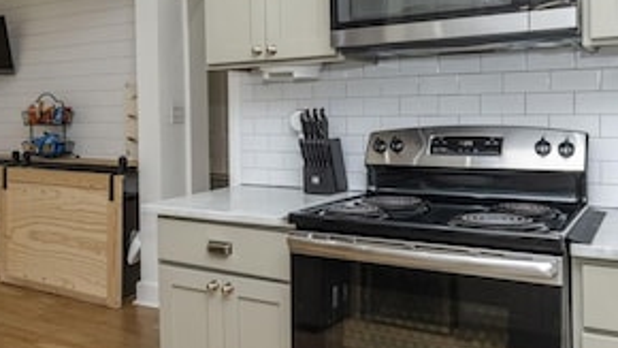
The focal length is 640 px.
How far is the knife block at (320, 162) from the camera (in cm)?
257.2
